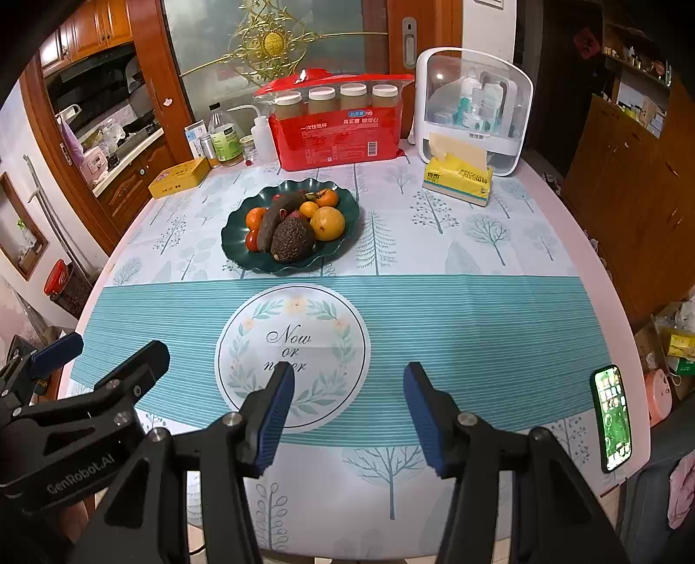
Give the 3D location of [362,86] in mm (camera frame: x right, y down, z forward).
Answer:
(28, -436, 419)

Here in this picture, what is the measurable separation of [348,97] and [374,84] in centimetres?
6.7

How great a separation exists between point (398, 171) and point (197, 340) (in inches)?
20.59

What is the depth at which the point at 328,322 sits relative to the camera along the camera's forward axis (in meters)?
0.341

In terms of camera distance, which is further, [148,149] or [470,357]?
[148,149]

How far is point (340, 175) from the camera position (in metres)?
0.546

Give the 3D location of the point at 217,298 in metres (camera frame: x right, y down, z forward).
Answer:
(-0.202, 0.000, 0.376)

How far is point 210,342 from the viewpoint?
332 millimetres

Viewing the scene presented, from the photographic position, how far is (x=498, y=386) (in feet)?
0.894

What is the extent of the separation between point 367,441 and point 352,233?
0.291 m

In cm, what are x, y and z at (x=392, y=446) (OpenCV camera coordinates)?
(4.6, 15.8, 25.0)

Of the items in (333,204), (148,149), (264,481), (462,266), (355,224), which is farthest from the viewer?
(148,149)

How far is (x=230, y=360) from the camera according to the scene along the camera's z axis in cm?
31.7

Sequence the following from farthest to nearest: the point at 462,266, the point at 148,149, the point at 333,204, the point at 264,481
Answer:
the point at 148,149 > the point at 333,204 > the point at 462,266 > the point at 264,481

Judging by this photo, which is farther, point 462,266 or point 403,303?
point 462,266

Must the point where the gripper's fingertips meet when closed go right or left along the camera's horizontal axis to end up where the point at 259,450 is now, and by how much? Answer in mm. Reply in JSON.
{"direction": "left", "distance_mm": 28}

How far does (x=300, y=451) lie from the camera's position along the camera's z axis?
252 millimetres

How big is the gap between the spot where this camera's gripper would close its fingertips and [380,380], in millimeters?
178

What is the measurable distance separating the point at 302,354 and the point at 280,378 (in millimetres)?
218

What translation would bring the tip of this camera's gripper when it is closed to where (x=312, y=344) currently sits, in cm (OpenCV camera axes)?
(-4.7, 2.1, 19.5)

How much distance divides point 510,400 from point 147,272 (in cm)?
65.4

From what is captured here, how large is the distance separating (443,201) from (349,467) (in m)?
0.472

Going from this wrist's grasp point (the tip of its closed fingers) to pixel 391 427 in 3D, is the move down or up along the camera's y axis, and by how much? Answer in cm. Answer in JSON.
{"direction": "down", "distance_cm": 10.4}

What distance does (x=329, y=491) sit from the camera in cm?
22.4

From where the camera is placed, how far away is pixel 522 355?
0.290 m

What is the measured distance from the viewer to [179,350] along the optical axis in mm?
328
